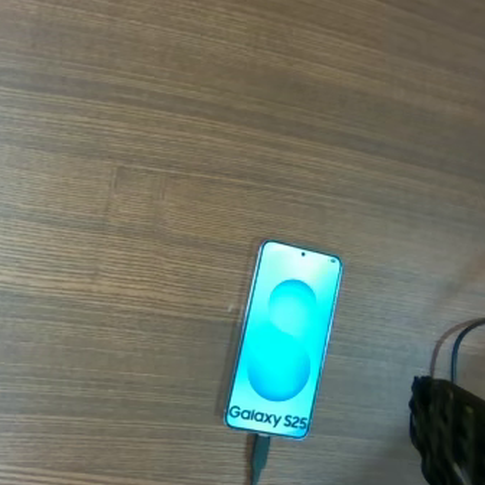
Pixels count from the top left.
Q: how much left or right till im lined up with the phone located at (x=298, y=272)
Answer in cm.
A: 7.6 cm to the right
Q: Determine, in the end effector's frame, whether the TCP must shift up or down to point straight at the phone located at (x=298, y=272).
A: down
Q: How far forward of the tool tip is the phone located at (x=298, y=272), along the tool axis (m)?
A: about 0.248 m
